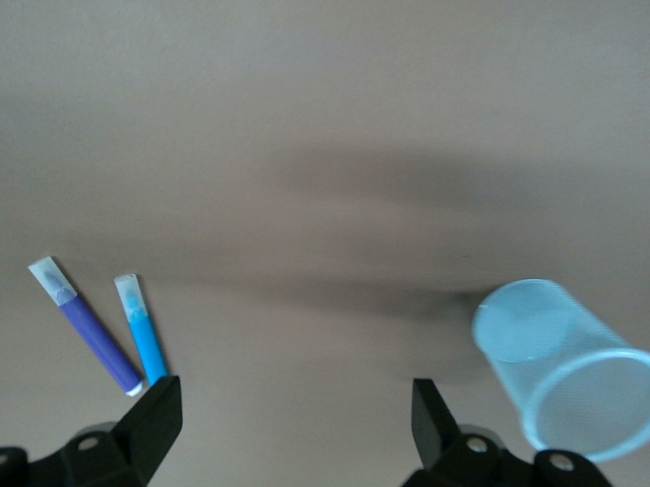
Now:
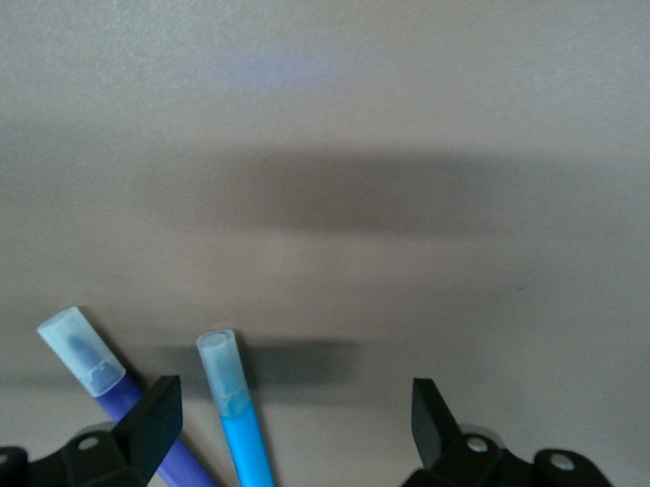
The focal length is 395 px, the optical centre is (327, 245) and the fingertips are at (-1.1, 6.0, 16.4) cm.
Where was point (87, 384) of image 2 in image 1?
[54, 298]
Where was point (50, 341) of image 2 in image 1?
[34, 273]
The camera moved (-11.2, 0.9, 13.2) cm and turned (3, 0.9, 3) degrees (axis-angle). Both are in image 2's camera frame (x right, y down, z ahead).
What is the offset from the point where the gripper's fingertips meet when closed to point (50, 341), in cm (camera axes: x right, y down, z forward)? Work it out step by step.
Match in image 1: (34, 273)
Lens distortion: small
Corrected for the turn = (34, 273) rotated by (-3, -0.9, -3) degrees = (25, 310)
Parallax in y = 310 - 341 = -31 px
Pixels from centre = 310 - 245 = 65 px
Depth = (focal length × move down - pixels from centre × move ahead) / parallax = (395 × 0.9 - 65 × 13.2) / (-31) = (355.5 - 858) / (-31) = -502.5 / (-31) = 16.2 cm
Right of the camera ≈ -11.5 cm
Down from the camera ≈ 4.0 cm
From the fingertips = (right, down, depth) - fingertips = (-11.5, 4.0, 16.2) - (-1.1, 6.0, 16.4) = (-10.4, -2.0, -0.2) cm
Between the fingers? no
